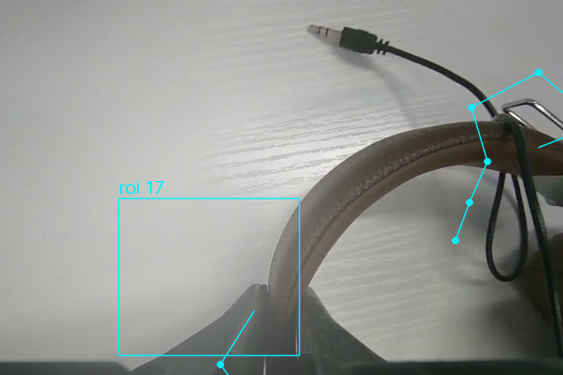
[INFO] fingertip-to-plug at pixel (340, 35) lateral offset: right 2.5 cm
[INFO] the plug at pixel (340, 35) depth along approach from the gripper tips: 9.6 cm
